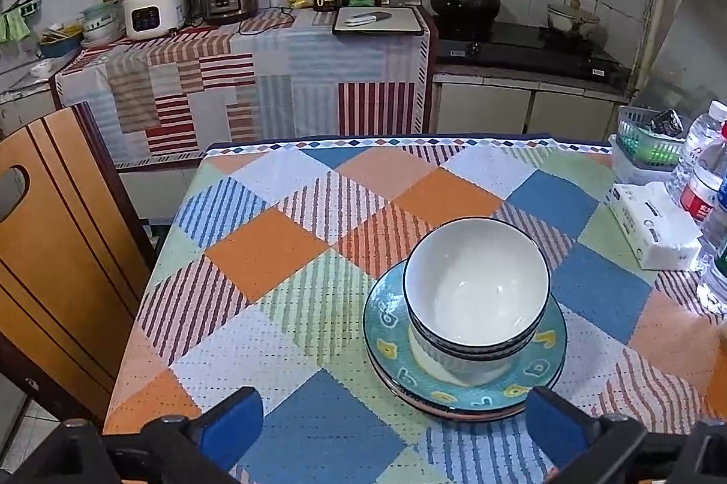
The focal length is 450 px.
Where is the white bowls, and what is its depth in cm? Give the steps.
Pixel: (477, 292)
Opposite edges: (409, 257), (540, 318)
Size in the image = √((540 − 409)² + (318 − 257)²) = 145 px
Actual size ≈ 11.8 cm
Depth = focal length × actual size / size in the image = 450 × 11.8 / 145 = 36.6 cm
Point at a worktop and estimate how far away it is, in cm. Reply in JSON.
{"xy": [294, 253], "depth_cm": 54.9}
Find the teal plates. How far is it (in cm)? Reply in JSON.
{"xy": [549, 351], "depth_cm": 40.7}
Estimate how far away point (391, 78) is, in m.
1.316
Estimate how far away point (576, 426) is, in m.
0.110
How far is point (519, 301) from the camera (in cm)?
35.0
